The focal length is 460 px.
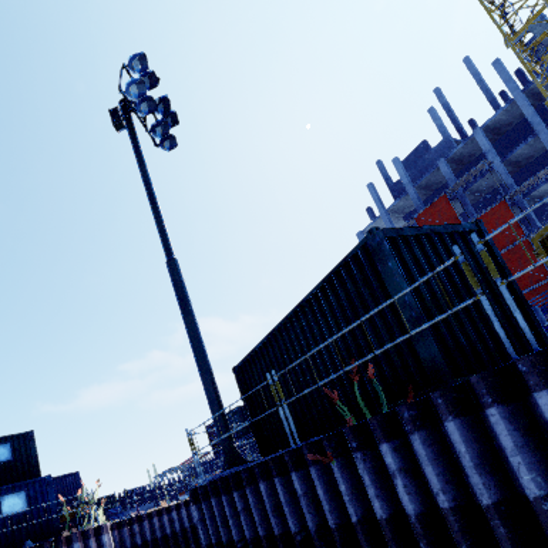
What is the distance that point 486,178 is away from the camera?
4771cm

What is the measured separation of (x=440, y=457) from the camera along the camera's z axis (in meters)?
5.23

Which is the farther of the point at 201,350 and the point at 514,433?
the point at 201,350

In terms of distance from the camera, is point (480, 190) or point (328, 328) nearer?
point (328, 328)

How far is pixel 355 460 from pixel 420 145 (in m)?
60.5

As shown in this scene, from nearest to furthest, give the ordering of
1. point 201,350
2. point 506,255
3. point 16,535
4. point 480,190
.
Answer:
point 201,350 < point 16,535 < point 506,255 < point 480,190

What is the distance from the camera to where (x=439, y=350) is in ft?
21.5

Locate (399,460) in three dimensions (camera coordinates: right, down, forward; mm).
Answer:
(1545, 2349, 5599)

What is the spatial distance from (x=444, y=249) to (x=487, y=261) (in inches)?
107

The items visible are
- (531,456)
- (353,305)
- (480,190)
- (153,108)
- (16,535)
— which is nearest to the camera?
(531,456)

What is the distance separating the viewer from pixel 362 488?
6147 millimetres

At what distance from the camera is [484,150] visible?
154 ft

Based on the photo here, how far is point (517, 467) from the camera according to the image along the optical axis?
4519mm

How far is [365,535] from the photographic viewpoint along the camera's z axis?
5.93 m

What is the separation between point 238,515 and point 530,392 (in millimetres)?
6253

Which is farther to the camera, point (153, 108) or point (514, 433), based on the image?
point (153, 108)

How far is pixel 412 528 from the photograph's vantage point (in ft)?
18.1

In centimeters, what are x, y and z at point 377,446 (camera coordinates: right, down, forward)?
(136, 231, 597)

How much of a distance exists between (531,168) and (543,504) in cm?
4975

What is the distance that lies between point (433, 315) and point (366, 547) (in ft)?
11.1

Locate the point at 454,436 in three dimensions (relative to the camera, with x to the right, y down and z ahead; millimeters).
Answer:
(1951, 1801, 5015)

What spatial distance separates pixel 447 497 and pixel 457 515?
0.21 meters

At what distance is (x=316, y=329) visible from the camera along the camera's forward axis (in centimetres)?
853
